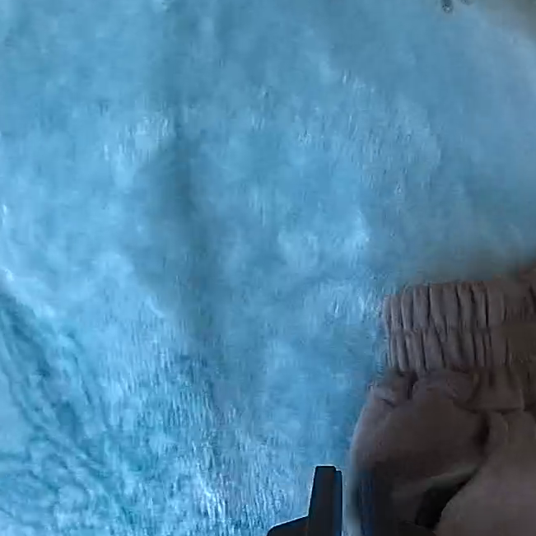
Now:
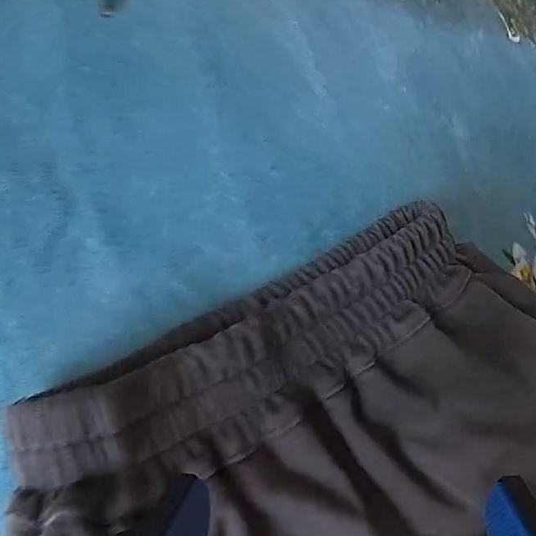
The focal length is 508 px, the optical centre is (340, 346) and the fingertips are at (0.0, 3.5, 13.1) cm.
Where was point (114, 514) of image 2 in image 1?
[489, 398]
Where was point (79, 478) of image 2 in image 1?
[457, 363]
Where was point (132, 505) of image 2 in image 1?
[507, 392]
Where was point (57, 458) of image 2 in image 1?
[445, 340]
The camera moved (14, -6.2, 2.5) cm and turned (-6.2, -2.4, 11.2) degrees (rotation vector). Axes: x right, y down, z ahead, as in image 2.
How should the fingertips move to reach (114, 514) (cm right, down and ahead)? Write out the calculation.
In image 1: (489, 398)
Lens distortion: too large to triangulate
Depth ≈ 15.3 cm
Right of the camera ≈ -7.7 cm
Down from the camera ≈ 5.7 cm
From the fingertips = (right, down, depth) - fingertips = (-7.7, 5.7, 15.3) - (0.0, 3.5, 13.1) = (-7.7, 2.2, 2.2) cm
If I closed now, would that point be between the fingertips? no
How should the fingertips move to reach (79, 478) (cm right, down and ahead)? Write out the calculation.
In image 1: (457, 363)
Lens distortion: too large to triangulate
Depth ≈ 15.2 cm
Right of the camera ≈ -8.9 cm
Down from the camera ≈ 4.5 cm
From the fingertips = (right, down, depth) - fingertips = (-8.9, 4.5, 15.2) - (0.0, 3.5, 13.1) = (-8.9, 1.0, 2.1) cm
If I closed now, would that point be between the fingertips? no
